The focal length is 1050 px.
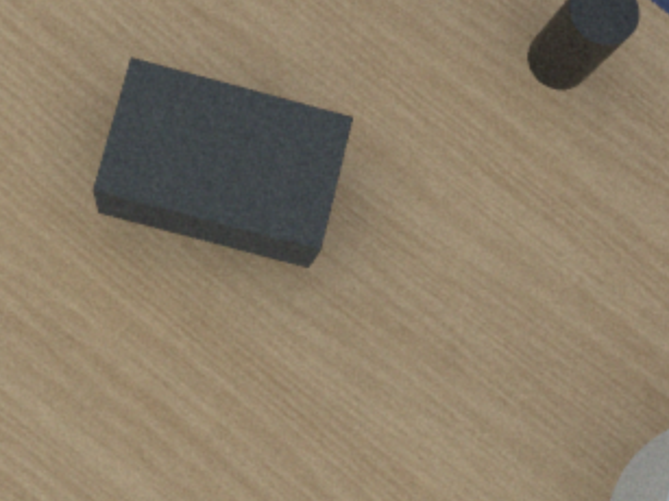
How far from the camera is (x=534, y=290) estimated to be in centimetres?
44.3

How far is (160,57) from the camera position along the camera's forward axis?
43.9 centimetres

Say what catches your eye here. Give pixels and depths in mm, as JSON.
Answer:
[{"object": "box", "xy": [221, 164], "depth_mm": 396}, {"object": "cylinder", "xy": [582, 33], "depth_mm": 418}]

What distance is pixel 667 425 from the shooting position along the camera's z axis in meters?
0.440

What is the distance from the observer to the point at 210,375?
414mm

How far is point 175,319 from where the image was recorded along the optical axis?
416mm

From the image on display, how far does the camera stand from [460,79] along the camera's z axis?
0.458 meters

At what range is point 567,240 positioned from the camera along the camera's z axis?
0.450 metres
